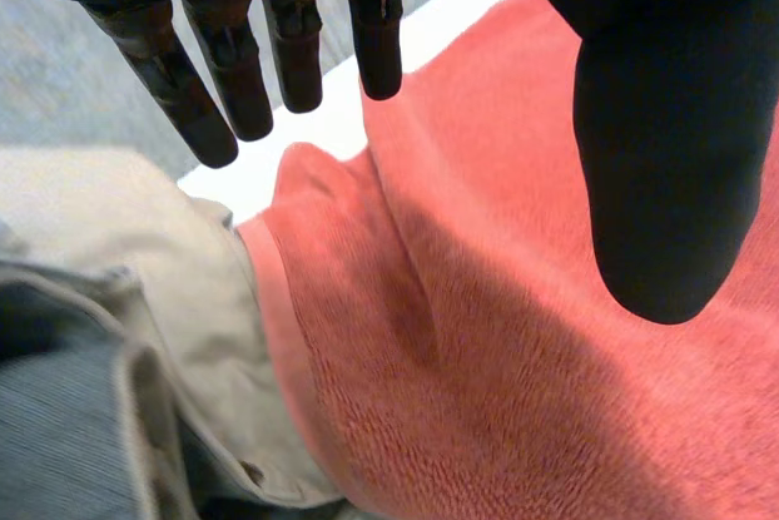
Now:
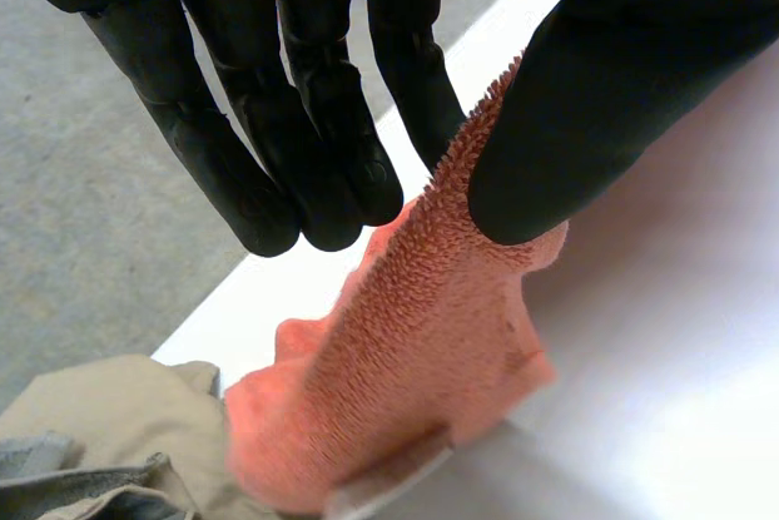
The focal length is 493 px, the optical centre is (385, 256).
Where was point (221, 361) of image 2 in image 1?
[239, 210]
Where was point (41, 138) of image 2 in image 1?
out of view
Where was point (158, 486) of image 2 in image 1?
[120, 316]
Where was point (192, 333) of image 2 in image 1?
[212, 178]
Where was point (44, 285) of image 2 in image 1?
[47, 79]
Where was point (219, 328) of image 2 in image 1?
[244, 176]
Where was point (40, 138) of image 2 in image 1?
out of view
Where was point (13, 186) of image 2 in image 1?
out of view
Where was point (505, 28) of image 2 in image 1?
out of view
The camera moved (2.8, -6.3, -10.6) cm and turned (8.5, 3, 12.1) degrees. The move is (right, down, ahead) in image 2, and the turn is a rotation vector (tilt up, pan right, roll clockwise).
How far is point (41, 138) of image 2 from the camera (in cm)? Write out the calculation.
Match in image 1: out of view, so can't triangulate
Estimated depth ≈ 56.6 cm
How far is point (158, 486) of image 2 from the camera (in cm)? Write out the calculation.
Match in image 1: (120, 316)
Lens distortion: small
Without the rotation = (120, 316) rotated by (-8.5, -3, -12.1) degrees = (103, 456)
Shift in x = 103 - 158 = -55 px
Pixels from centre = 103 - 385 = -282 px
Depth = (focal length · move right - pixels from centre · move ahead) / shift = (493 · 2.8 - (-282) · (-10.6)) / (-55) = (1380.4 - 2989.2) / (-55) = -1608.8 / (-55) = 29.3 cm
